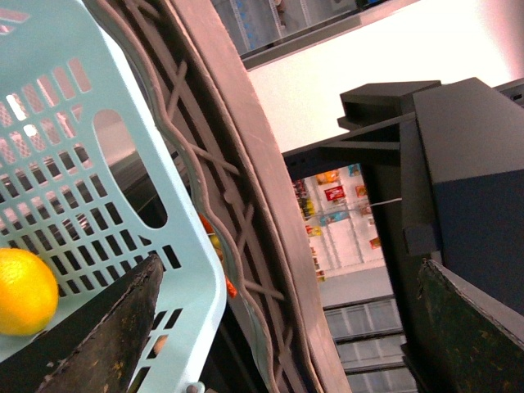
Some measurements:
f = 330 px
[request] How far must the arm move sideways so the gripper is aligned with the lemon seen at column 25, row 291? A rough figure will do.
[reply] Left: 8 in
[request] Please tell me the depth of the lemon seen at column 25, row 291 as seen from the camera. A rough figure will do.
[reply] 10 in
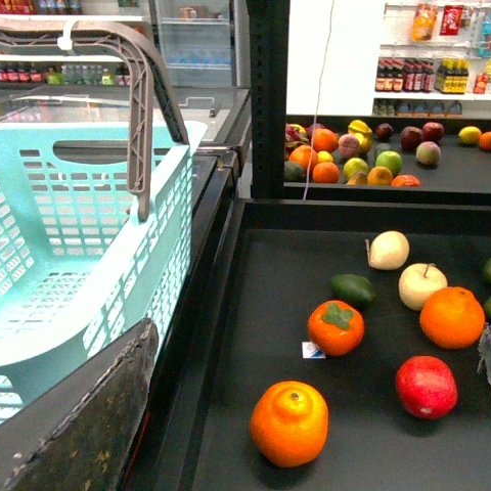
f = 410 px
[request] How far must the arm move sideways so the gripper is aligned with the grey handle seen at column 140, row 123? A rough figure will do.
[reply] Left: 4 in
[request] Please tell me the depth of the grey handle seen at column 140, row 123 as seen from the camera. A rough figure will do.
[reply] 10 in
